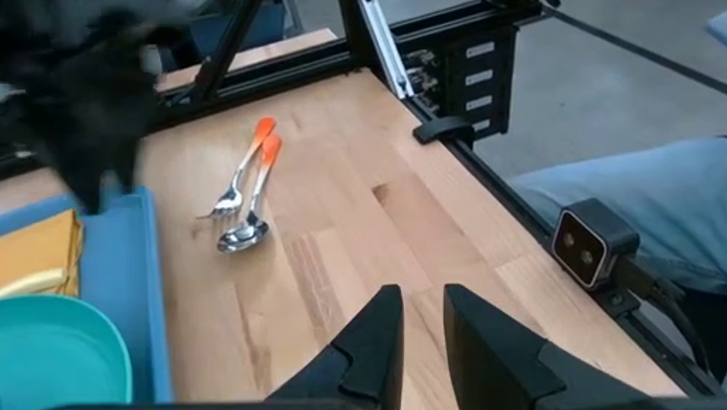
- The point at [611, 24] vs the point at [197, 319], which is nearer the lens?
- The point at [197, 319], I think.
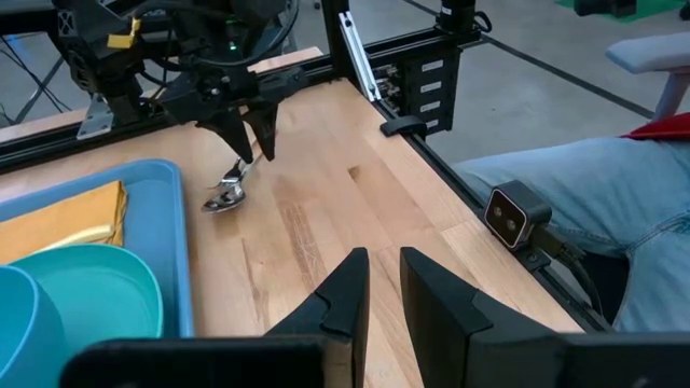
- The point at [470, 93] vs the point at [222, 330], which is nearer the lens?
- The point at [222, 330], I think.
